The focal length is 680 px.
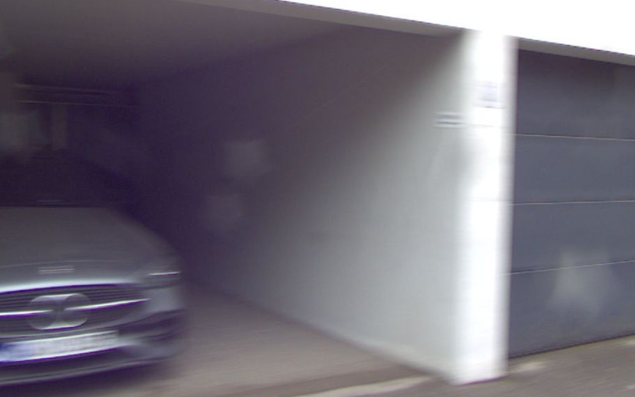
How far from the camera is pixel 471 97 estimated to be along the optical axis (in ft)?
14.7

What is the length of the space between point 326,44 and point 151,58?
9.01ft

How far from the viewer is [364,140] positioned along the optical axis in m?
5.29

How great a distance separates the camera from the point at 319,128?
5.68m

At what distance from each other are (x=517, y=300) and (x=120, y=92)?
22.5 feet

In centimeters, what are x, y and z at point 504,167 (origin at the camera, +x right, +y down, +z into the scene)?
(124, -21, 473)

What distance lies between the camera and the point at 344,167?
18.0ft

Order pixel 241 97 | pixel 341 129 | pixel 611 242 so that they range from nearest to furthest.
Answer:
1. pixel 341 129
2. pixel 611 242
3. pixel 241 97

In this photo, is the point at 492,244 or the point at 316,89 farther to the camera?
the point at 316,89

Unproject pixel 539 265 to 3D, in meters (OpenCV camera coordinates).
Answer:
(1.68, 0.49, 5.45)

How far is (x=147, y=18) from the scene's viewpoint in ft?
17.2

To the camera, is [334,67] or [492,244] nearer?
[492,244]

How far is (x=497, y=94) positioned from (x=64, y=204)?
297cm

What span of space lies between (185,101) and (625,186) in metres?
4.58

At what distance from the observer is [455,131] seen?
4506 mm

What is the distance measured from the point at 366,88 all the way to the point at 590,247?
7.57ft

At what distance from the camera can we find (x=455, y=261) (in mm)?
4569

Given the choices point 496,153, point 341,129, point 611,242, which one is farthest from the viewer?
point 611,242

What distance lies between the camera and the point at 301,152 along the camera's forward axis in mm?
6019

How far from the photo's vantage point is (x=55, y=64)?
7857mm

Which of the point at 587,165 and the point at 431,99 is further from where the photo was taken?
the point at 587,165

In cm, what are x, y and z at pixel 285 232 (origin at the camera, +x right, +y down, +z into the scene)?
(-30, 30, 618)

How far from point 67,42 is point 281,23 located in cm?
226
